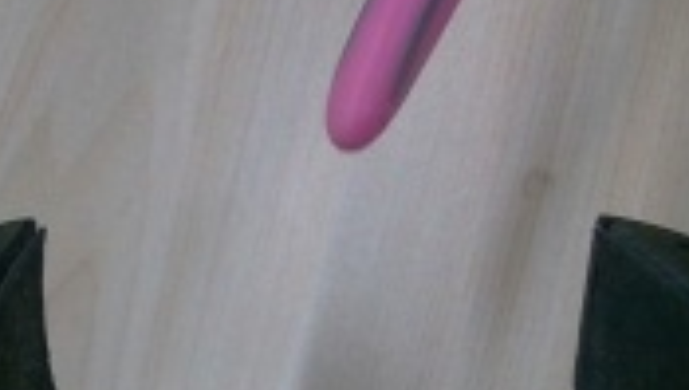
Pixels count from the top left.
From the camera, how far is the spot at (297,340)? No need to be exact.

17 cm

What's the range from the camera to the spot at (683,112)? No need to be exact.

17 cm

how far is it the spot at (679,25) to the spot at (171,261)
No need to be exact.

11 cm

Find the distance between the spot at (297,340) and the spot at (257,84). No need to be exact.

6 cm

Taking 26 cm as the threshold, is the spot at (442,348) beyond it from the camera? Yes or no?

No

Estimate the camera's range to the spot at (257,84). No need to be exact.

19 cm

